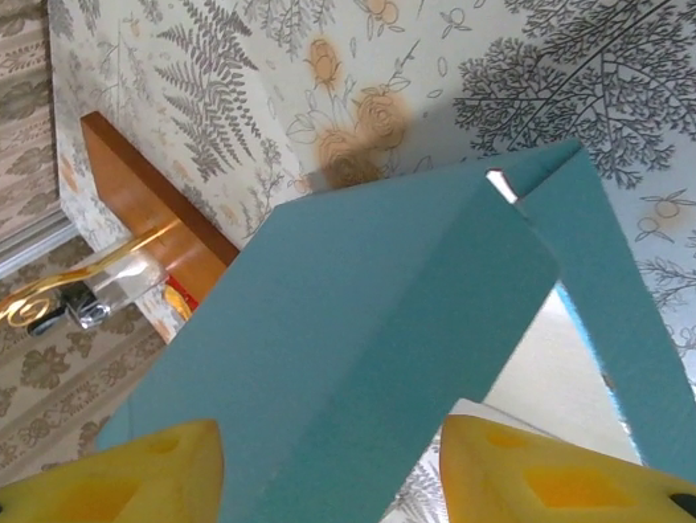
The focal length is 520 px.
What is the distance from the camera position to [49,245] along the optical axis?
2.703 ft

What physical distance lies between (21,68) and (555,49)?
1.652ft

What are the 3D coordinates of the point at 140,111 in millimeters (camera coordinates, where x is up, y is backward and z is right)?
(119, -400, -165)

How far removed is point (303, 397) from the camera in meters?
0.114

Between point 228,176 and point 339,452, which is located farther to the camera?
point 228,176

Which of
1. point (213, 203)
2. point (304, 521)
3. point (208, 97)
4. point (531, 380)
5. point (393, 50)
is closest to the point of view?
point (304, 521)

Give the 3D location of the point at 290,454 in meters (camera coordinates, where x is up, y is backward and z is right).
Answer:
(-0.037, -0.100, -0.011)

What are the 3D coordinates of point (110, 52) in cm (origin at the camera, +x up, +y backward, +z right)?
(15.9, -37.7, -18.0)

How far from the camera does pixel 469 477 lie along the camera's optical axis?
0.078 m

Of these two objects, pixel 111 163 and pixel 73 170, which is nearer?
pixel 111 163

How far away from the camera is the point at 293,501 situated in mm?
101

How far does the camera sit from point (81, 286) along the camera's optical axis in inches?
19.61

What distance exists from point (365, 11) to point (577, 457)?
0.188 metres

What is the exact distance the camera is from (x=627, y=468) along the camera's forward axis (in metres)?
0.072

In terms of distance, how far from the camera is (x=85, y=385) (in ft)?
2.642

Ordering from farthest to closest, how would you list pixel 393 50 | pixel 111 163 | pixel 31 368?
pixel 31 368
pixel 111 163
pixel 393 50

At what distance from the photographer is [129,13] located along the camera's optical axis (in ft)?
1.079

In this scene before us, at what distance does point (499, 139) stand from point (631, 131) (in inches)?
1.86

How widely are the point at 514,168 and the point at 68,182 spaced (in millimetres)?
690

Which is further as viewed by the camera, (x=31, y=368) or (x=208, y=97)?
(x=31, y=368)

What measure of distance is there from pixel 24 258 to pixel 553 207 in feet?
2.892

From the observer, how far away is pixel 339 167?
0.906ft

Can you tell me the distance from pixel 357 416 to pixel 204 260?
0.353 metres
